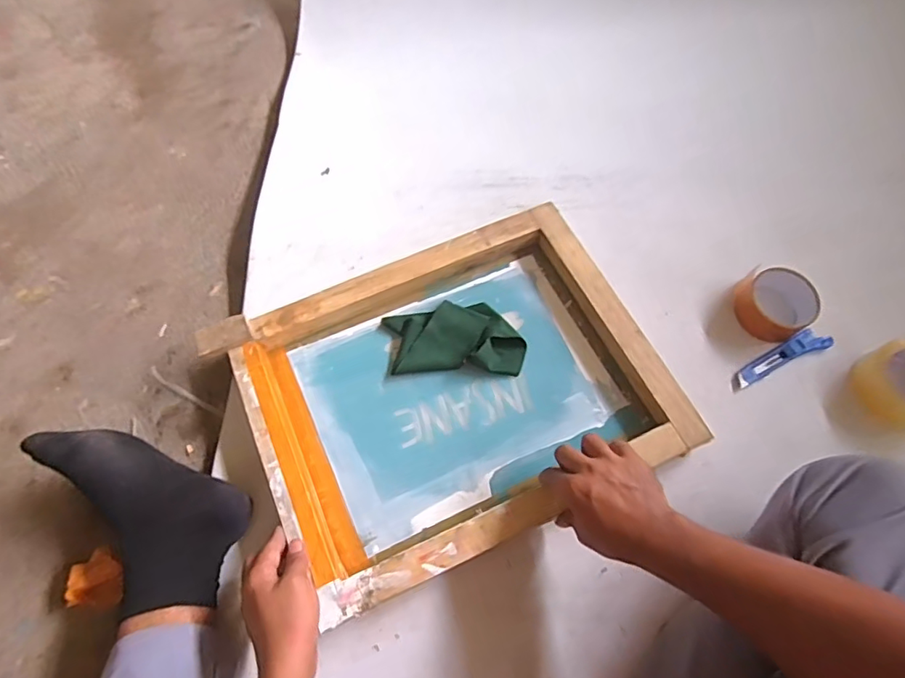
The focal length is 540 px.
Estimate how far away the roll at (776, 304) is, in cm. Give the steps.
Edges: (732, 304), (821, 304)
Real size ≈ 11.1 cm
Size in the image = 821 - 732 = 89 px
Distance = focal length · real size / size in the image = 540 · 11.1 / 89 = 67.3 cm
